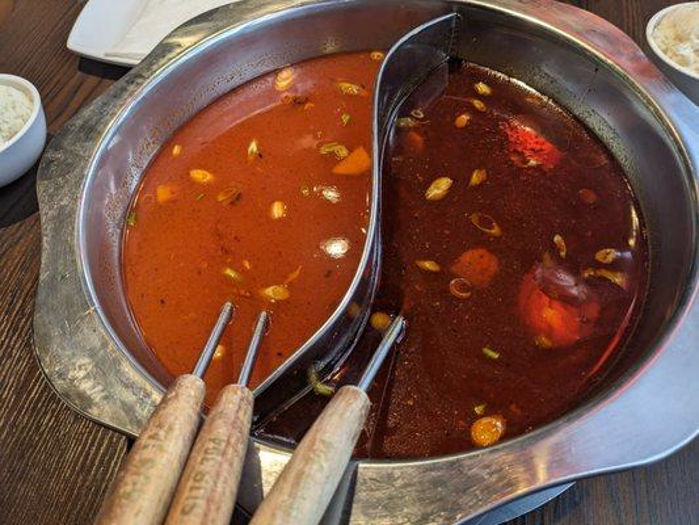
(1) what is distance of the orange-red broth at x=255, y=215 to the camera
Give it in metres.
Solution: Around 0.542 metres
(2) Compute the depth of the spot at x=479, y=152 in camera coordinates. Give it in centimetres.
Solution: Around 56.2 centimetres
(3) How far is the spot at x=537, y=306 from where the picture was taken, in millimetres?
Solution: Around 502 millimetres
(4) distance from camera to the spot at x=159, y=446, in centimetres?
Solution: Around 36.9 centimetres
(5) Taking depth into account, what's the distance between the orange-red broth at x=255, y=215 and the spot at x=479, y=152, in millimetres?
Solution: Around 140 millimetres
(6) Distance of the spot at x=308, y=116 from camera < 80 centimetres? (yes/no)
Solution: Yes
